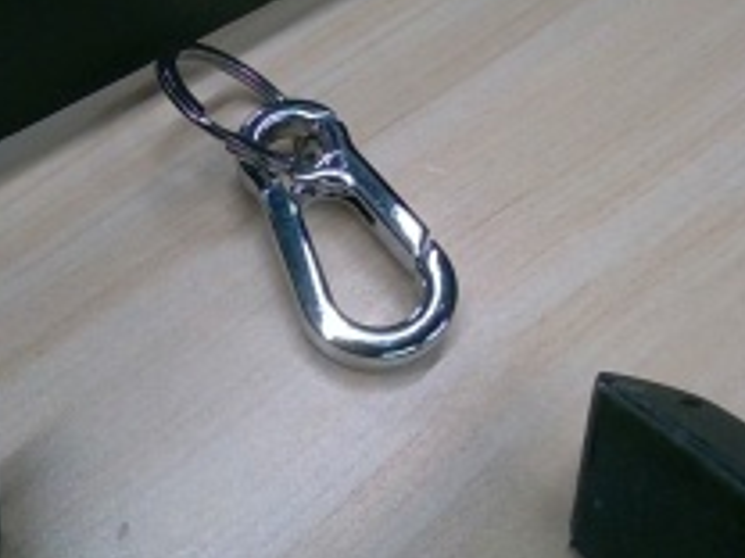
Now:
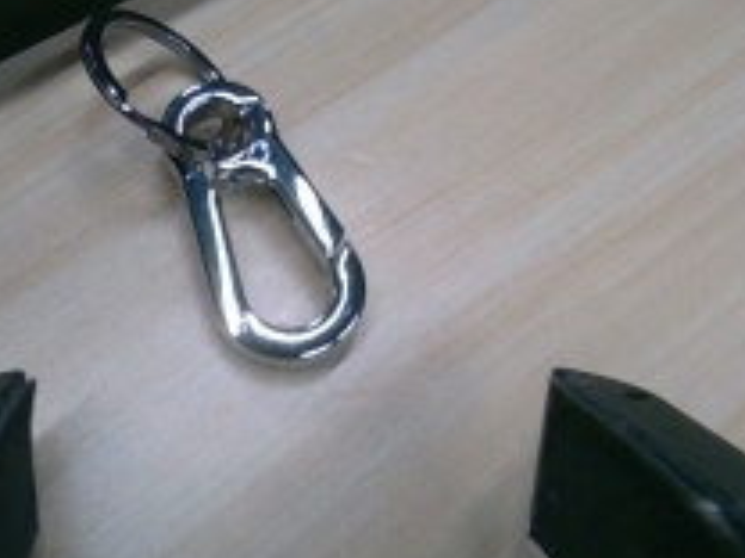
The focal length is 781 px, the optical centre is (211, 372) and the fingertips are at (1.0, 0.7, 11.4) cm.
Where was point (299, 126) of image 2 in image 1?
[370, 143]
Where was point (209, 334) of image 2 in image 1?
[297, 341]
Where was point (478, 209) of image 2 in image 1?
[559, 210]
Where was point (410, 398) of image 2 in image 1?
[513, 396]
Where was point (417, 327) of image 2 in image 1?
[511, 325]
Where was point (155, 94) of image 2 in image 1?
[230, 118]
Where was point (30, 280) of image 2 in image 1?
[113, 298]
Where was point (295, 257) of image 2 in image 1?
[378, 264]
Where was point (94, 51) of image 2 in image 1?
[173, 75]
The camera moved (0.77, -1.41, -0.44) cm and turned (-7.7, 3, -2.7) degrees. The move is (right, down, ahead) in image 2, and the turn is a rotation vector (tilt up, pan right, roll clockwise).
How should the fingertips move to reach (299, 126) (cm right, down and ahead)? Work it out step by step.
In image 1: (370, 143)
Lens distortion: small
Corrected for the turn = (370, 143) rotated by (7.7, -3, 2.7) degrees = (348, 34)
Parallax in y = 34 - 126 = -92 px
Pixels from centre = 34 - 372 = -338 px
Depth = (focal length × move down - pixels from centre × move ahead) / parallax = (781 × (-1.41) - (-338) × (-0.44)) / (-92) = (-1101.21 - 148.72) / (-92) = -1249.93 / (-92) = 13.6 cm
Right of the camera = (x - centre x) × depth / focal length = (299 - 211) × 13.6 / 781 = 1.5 cm
Down from the camera = (y - centre y) × depth / focal length = (126 - 372) × 13.6 / 781 = -4.3 cm
From the fingertips = (right, down, depth) - fingertips = (1.5, -4.3, 13.6) - (1.0, 0.7, 11.4) = (0.5, -5.0, 2.2) cm
Would the fingertips close on that exact spot? no
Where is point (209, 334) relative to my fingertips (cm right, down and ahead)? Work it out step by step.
In image 1: (297, 341)
Lens distortion: small
Corrected for the turn = (297, 341) rotated by (7.7, -3, 2.7) degrees = (261, 238)
Parallax in y = 238 - 334 = -96 px
Pixels from centre = 238 - 372 = -134 px
Depth = (focal length × move down - pixels from centre × move ahead) / parallax = (781 × (-1.41) - (-134) × (-0.44)) / (-96) = (-1101.21 - 58.96) / (-96) = -1160.17 / (-96) = 12.1 cm
Right of the camera = (x - centre x) × depth / focal length = (209 - 211) × 12.1 / 781 = 0.0 cm
Down from the camera = (y - centre y) × depth / focal length = (334 - 372) × 12.1 / 781 = -0.6 cm
From the fingertips = (right, down, depth) - fingertips = (0.0, -0.6, 12.1) - (1.0, 0.7, 11.4) = (-1.0, -1.3, 0.7) cm
Would the fingertips close on that exact spot? maybe
